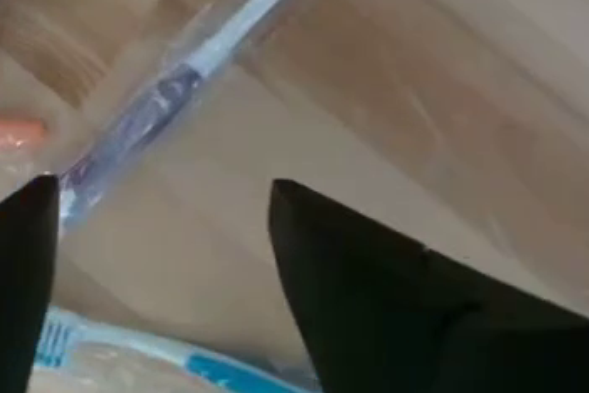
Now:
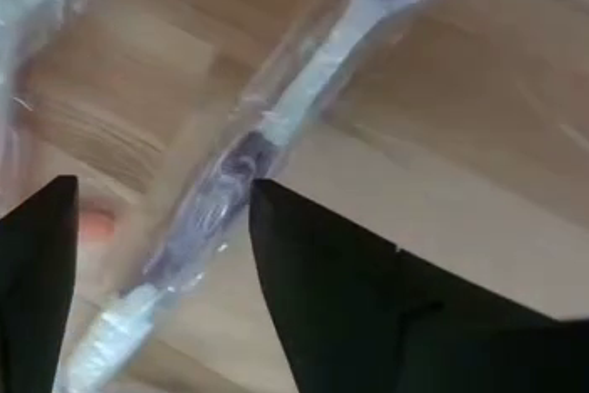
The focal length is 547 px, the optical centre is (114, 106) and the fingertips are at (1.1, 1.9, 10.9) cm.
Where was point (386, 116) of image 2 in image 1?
[287, 65]
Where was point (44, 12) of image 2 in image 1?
out of view
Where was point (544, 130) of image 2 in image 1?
[397, 97]
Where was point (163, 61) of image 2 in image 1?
out of view
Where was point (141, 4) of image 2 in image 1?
out of view
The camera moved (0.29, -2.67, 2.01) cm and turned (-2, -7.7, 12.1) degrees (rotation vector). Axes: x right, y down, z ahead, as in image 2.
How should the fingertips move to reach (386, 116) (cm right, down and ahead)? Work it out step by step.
In image 1: (287, 65)
Lens distortion: small
Without the rotation = (287, 65) rotated by (2, 7.7, -12.1) degrees = (357, -2)
Shift in y = -2 − 116 = -118 px
Pixels from centre = -2 − 106 = -108 px
Depth = (focal length × move down − pixels from centre × move ahead) ÷ shift = (547 × (-2.67) − (-108) × 2.01) ÷ (-118) = (-1460.49 − (-217.08)) ÷ (-118) = -1243.41 ÷ (-118) = 10.5 cm
Right of the camera = (x − centre x) × depth ÷ focal length = (386 − 114) × 10.5 ÷ 547 = 5.2 cm
Down from the camera = (y − centre y) × depth ÷ focal length = (116 − 106) × 10.5 ÷ 547 = 0.2 cm
Offset = (right, down, depth) − fingertips = (5.2, 0.2, 10.5) − (1.1, 1.9, 10.9) = (4.1, -1.7, -0.4) cm
Between the fingers? maybe
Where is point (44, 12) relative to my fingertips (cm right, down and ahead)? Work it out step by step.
In image 1: out of view, so can't triangulate
Depth by eye ≈ 10.4 cm
Right of the camera = (x − centre x) × depth ÷ focal length = (44 − 114) × 10.4 ÷ 547 = -1.3 cm
Down from the camera = (y − centre y) × depth ÷ focal length = (12 − 106) × 10.4 ÷ 547 = -1.8 cm
Offset = (right, down, depth) − fingertips = (-1.3, -1.8, 10.4) − (1.1, 1.9, 10.9) = (-2.4, -3.7, -0.5) cm
Between the fingers? no
